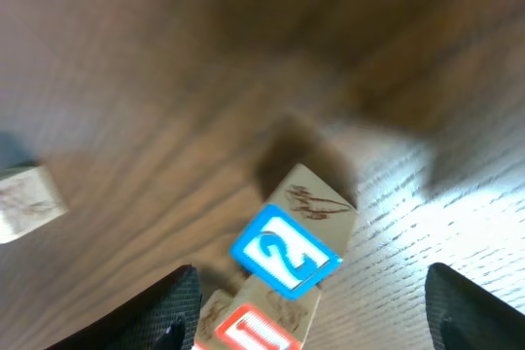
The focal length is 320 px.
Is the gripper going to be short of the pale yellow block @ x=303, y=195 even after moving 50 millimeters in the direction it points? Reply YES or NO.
NO.
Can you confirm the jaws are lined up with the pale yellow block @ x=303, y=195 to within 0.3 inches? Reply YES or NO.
NO.
